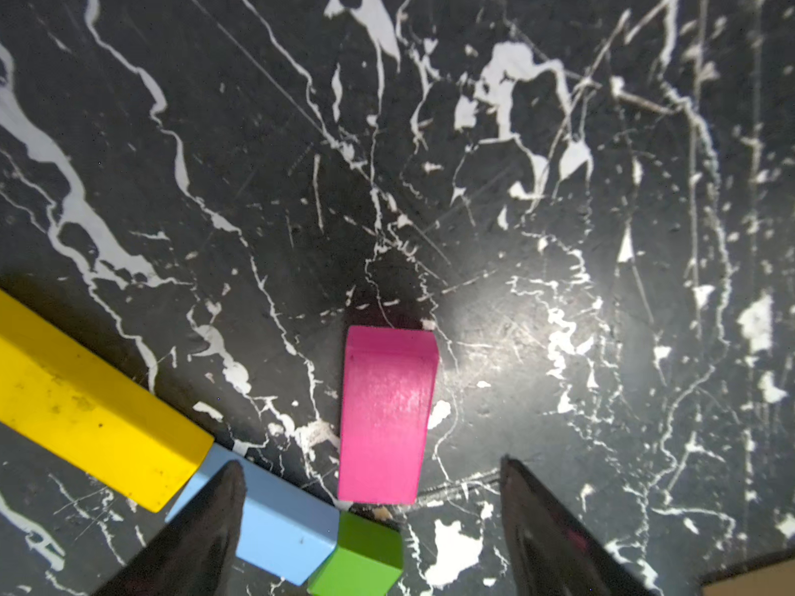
Camera view: the yellow bar near x=57, y=392 left or right of the gripper? Reply in plain English.
Answer: Left, I think.
Camera view: the light blue block near x=284, y=532 left or right of the gripper? Reply in plain English.
Answer: Left, I think.
The green stub near x=361, y=557 within 8 cm of the fingers' ends?
Answer: Yes.
I'm teleoperating. How do I nudge the gripper in its own frame to get to the short magenta block near x=386, y=412? Reply in plain English.
Answer: That's 0.3 cm right, 1.0 cm up and 1.4 cm forward.
tcp to the light blue block near x=284, y=532 along the approach axis, how far
Reply in plain English.
Answer: 1.2 cm forward.
Please report the distance between the lens and the yellow bar near x=57, y=392. Reply in plain English.
Answer: The camera is 10.7 cm from the yellow bar near x=57, y=392.
How much should the hand move up or down, in its own frame, to line up with the light blue block near x=284, y=532? Reply in plain English.
Answer: Shift 4.6 cm down to line up.
